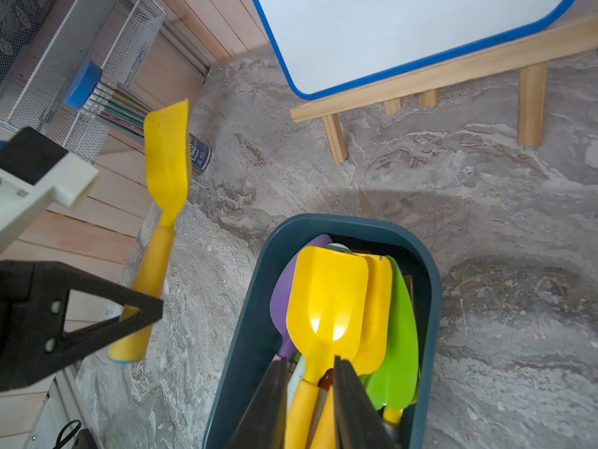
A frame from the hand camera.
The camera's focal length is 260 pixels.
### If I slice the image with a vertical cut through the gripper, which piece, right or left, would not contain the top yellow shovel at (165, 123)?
right

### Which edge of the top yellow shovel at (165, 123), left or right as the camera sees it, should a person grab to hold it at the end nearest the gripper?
right

